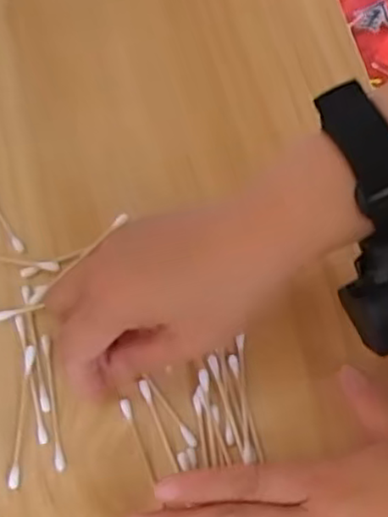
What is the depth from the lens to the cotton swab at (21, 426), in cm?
34.0
